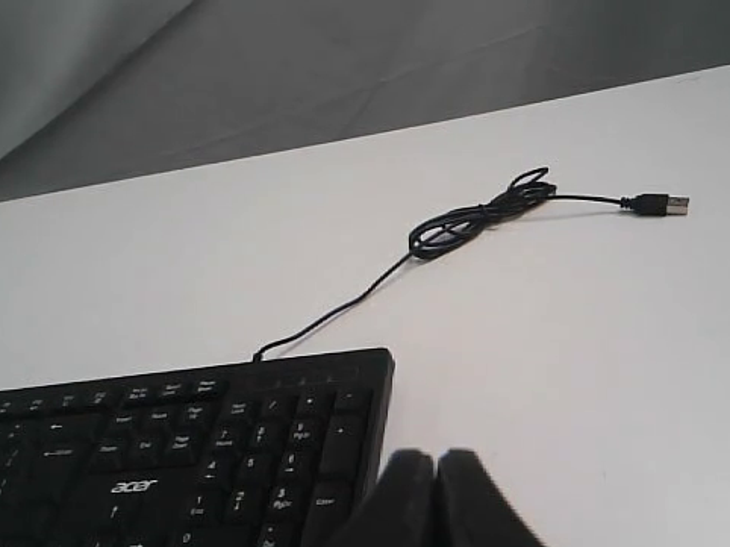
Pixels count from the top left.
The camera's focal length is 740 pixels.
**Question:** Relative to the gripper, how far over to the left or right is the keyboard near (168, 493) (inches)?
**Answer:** left 4.5 inches

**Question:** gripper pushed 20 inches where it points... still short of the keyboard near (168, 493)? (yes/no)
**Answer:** no

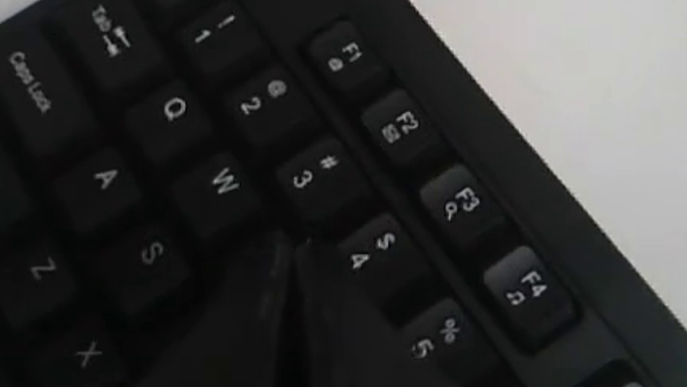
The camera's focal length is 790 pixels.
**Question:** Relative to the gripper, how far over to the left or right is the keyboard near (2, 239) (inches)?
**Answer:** left 2.2 inches

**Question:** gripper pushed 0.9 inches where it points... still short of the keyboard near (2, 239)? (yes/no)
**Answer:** yes

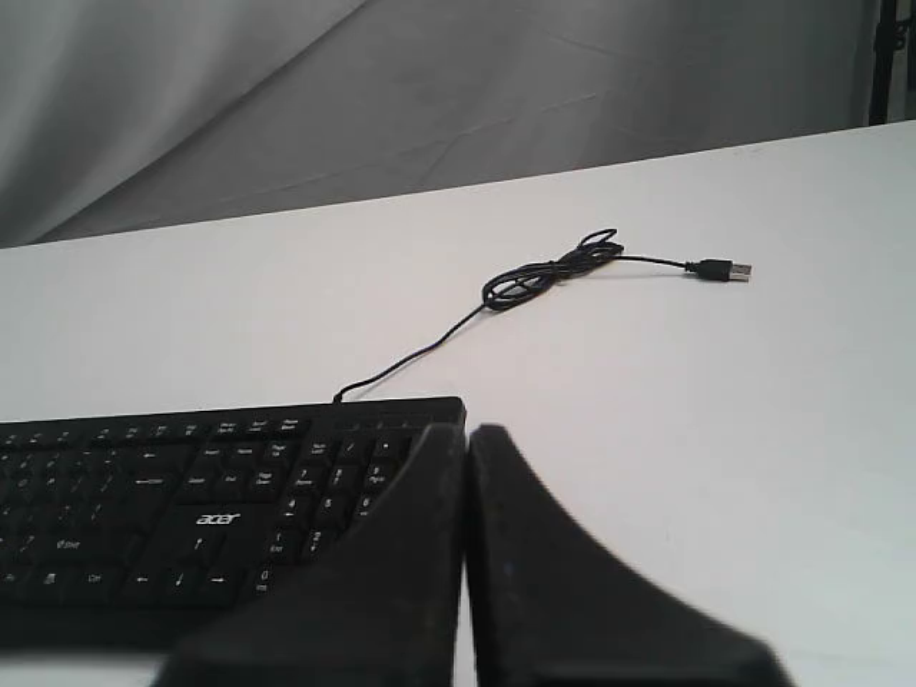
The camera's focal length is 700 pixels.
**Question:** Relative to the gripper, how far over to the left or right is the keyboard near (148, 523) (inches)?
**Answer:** left 6.0 inches

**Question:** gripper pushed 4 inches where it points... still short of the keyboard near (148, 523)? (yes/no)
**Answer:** yes

